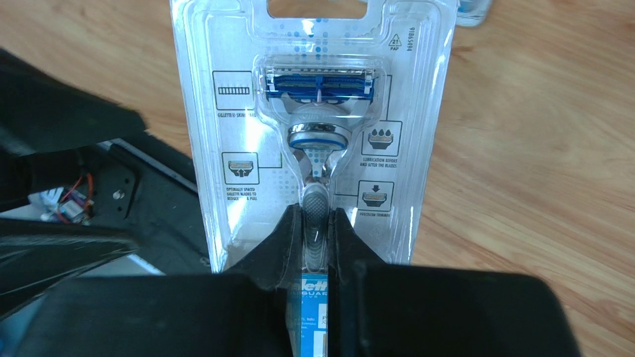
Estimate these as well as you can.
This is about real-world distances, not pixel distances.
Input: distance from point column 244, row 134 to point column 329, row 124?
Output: 1.4 in.
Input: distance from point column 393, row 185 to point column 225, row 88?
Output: 3.1 in.
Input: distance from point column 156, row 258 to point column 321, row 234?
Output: 13.2 in.
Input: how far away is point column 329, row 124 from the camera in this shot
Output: 4.8 in.
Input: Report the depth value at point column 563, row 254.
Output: 10.4 in.
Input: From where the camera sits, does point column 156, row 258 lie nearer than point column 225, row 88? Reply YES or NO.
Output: NO.
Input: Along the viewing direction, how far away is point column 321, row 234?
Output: 5.2 in.
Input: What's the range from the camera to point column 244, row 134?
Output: 5.2 in.
